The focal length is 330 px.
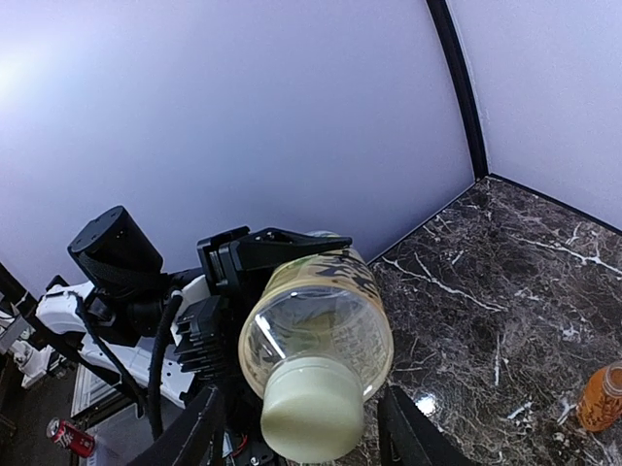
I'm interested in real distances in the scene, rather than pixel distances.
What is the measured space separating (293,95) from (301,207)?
209mm

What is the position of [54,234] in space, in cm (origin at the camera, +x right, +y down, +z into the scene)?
(-42.9, 0.1, 47.0)

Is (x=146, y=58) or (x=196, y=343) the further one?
(x=146, y=58)

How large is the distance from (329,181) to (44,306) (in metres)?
0.53

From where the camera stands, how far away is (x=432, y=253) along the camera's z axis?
2.071 feet

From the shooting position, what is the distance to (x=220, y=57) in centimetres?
47.0

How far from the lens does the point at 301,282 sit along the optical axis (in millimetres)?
129

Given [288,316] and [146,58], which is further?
[146,58]

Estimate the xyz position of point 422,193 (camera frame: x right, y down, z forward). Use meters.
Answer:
(0.280, -0.093, 0.736)

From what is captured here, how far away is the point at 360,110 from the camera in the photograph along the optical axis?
0.60 m

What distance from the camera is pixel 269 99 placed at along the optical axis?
1.736ft

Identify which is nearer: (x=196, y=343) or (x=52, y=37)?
(x=196, y=343)

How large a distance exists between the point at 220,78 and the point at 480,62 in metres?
0.53

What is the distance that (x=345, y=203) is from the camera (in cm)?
66.6

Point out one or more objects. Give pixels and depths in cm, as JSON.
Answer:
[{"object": "bottle", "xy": [315, 326], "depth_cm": 11.9}]

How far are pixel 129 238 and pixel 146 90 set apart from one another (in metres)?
0.33

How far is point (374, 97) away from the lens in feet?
1.96

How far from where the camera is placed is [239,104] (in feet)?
1.69
